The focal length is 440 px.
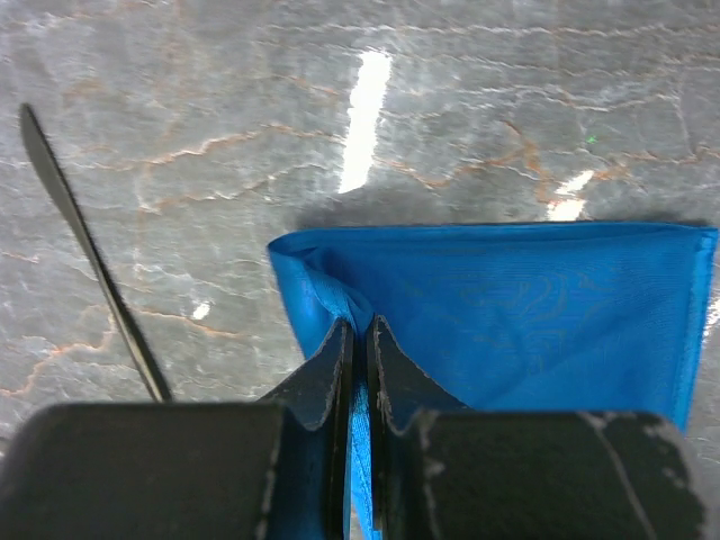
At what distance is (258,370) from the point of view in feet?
0.786

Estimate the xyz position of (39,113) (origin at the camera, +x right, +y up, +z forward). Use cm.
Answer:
(-15.1, 7.3, 20.2)

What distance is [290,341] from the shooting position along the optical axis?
224 mm

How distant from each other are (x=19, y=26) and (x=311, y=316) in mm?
175

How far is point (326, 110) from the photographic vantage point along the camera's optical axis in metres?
0.168

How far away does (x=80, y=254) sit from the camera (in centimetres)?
23.5

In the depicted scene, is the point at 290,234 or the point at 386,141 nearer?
the point at 386,141

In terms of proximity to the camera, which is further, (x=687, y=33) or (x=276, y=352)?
(x=276, y=352)

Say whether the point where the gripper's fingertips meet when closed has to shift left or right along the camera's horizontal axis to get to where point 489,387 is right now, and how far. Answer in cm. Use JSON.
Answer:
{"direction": "right", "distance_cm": 5.9}

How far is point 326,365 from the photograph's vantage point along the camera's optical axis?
10.1cm

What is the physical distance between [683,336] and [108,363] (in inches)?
11.91

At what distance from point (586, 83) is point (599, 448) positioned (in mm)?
144

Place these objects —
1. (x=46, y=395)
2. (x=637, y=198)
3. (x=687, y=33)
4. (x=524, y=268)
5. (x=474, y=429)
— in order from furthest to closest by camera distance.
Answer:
1. (x=46, y=395)
2. (x=524, y=268)
3. (x=637, y=198)
4. (x=687, y=33)
5. (x=474, y=429)

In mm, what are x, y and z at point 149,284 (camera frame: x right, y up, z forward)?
(-115, -7, 232)

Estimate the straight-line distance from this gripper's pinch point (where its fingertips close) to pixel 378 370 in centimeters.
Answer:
5.2

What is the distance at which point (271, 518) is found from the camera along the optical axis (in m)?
0.032

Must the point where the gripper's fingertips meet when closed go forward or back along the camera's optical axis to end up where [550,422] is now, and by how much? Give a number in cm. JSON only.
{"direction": "back", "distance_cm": 11.6}

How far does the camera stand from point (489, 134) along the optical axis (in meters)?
0.157

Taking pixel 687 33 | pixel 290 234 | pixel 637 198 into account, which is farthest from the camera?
pixel 290 234

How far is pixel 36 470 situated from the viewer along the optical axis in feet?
0.102

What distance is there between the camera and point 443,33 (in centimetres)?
14.7

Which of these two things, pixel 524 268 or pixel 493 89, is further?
pixel 524 268

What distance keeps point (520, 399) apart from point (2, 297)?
0.305 meters

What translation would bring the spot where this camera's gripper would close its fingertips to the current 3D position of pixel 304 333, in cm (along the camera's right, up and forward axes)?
(-2.9, -1.2, 6.6)

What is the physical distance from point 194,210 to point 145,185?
0.085ft

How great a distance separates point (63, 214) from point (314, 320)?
5.58 inches

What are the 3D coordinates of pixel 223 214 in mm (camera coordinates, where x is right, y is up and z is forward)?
(-65, 26, 201)
